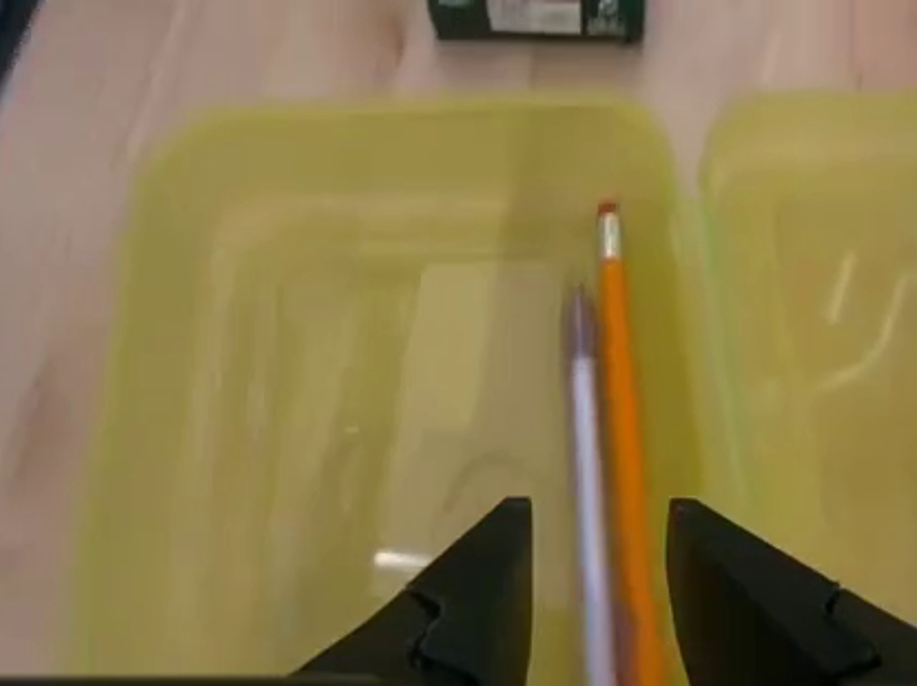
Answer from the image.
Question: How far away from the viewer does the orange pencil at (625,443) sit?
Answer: About 19.3 cm.

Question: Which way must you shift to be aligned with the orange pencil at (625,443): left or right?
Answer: Right.

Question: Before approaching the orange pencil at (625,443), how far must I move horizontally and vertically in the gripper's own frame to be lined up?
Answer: 1.2 cm right, then 2.2 cm down.

